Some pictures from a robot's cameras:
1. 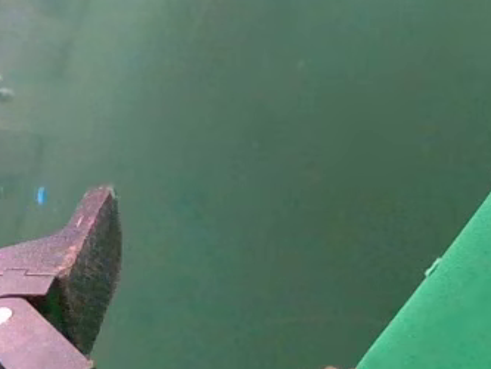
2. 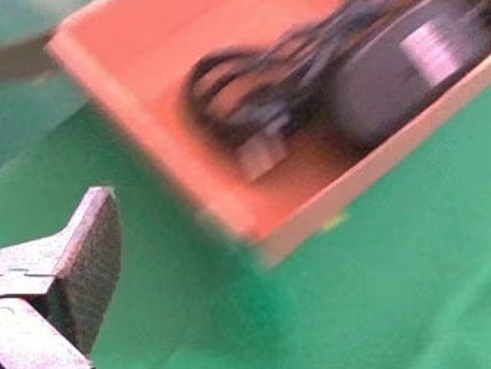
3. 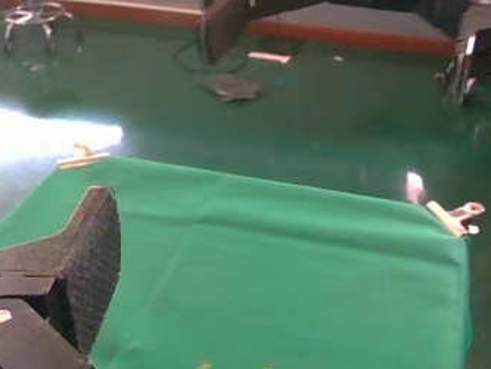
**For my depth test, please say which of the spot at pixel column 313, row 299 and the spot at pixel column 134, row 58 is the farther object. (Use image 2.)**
The spot at pixel column 134, row 58.

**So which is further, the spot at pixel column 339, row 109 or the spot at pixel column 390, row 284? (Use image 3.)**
The spot at pixel column 339, row 109.

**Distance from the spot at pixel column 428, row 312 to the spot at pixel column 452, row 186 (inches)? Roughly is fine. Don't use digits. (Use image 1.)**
Three inches.

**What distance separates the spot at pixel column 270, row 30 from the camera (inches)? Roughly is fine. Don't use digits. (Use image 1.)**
Twenty-two inches.

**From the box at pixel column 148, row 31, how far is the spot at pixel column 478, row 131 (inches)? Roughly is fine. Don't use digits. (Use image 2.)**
Eight inches.

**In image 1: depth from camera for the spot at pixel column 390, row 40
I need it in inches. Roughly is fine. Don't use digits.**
Seventeen inches.

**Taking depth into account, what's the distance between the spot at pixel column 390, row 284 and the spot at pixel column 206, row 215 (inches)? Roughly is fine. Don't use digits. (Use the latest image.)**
Ten inches.

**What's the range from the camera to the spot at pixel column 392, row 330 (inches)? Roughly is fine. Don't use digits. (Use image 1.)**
Sixteen inches.

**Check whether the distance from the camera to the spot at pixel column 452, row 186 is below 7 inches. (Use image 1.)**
No.

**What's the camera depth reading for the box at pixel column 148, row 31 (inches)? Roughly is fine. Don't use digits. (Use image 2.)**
Sixteen inches.

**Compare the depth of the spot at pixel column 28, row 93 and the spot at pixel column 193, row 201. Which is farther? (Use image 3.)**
The spot at pixel column 28, row 93.

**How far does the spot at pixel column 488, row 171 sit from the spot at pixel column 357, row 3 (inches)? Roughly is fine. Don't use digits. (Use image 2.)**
Five inches.

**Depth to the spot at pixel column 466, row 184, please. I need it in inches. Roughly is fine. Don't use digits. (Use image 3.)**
Eighty inches.

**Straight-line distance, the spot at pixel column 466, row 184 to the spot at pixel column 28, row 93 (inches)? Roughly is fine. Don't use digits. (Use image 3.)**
Sixty-seven inches.

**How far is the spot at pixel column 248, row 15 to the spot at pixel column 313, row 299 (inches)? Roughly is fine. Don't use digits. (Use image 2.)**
Eight inches.

